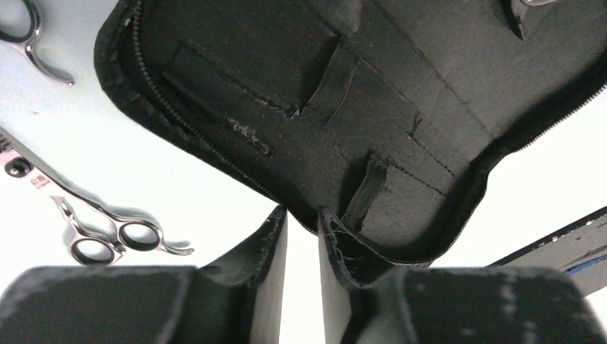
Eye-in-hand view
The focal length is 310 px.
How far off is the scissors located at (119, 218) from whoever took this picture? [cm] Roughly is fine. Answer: 18 centimetres.
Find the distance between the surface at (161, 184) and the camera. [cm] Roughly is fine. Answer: 18 centimetres.
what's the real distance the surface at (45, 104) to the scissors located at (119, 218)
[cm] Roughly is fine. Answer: 7 centimetres.
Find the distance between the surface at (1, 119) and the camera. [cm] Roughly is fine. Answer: 14 centimetres.
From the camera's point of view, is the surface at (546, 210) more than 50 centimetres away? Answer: No.
